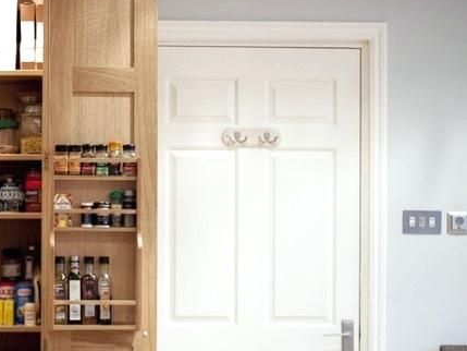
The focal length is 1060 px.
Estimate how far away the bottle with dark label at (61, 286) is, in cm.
369.9
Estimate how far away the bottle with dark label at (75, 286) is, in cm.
367.8
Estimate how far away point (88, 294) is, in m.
3.71
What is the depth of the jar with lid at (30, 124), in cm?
409.4
